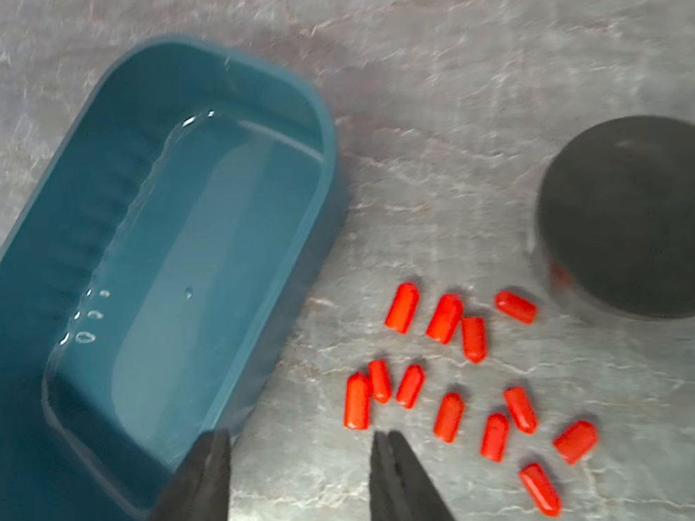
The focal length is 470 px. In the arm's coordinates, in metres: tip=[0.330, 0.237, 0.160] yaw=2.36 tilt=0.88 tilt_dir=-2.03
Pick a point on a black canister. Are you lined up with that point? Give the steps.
Black canister: at (653, 215)
Spot straight below the gripper: (406, 417)
Offset right in the picture ≈ 0.099 m
Offset up in the picture ≈ 0.065 m
Picture right, in the arm's axes = (cos(yaw), sin(yaw)) = (cos(2.36), sin(2.36)) = (-0.710, 0.704)
Picture up, in the arm's axes = (-sin(yaw), cos(yaw)) = (-0.704, -0.710)
Move = offset right × picture right + offset up × picture up = 0.099 × (-0.710, 0.704) + 0.065 × (-0.704, -0.710) = (-0.116, 0.024) m
Goal = tip + move = (0.330, 0.237) + (-0.116, 0.024) = (0.214, 0.261) m
Distance to move = √((-0.116)² + 0.024²) = 0.118 m
Lined up (within 0.02 m)? 0.118 ≥ 0.02, so no
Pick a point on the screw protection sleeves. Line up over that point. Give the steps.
Screw protection sleeves: at (443, 319)
Spot straight below the gripper: (406, 417)
Offset right in the picture ≈ 0.021 m
Offset up in the picture ≈ 0.041 m
Picture right, in the arm's axes = (cos(yaw), sin(yaw)) = (cos(2.36), sin(2.36)) = (-0.710, 0.704)
Picture up, in the arm's axes = (-sin(yaw), cos(yaw)) = (-0.704, -0.710)
Move = offset right × picture right + offset up × picture up = 0.021 × (-0.710, 0.704) + 0.041 × (-0.704, -0.710) = (-0.044, -0.014) m
Goal = tip + move = (0.330, 0.237) + (-0.044, -0.014) = (0.286, 0.223) m
Distance to move = √((-0.044)² + (-0.014)²) = 0.046 m
Lined up before the move (within 0.02 m)? 0.046 ≥ 0.02, so no
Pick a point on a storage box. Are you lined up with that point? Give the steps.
Storage box: at (6, 352)
Spot straight below the gripper: (406, 417)
Offset right in the picture ≈ -0.226 m
Offset up in the picture ≈ 0.028 m
Picture right, in the arm's axes = (cos(yaw), sin(yaw)) = (cos(2.36), sin(2.36)) = (-0.710, 0.704)
Picture up, in the arm's axes = (-sin(yaw), cos(yaw)) = (-0.704, -0.710)
Move = offset right × picture right + offset up × picture up = -0.226 × (-0.710, 0.704) + 0.028 × (-0.704, -0.710) = (0.141, -0.179) m
Goal = tip + move = (0.330, 0.237) + (0.141, -0.179) = (0.471, 0.058) m
Distance to move = √(0.141² + (-0.179)²) = 0.228 m
Lined up (within 0.02 m)? 0.228 ≥ 0.02, so no
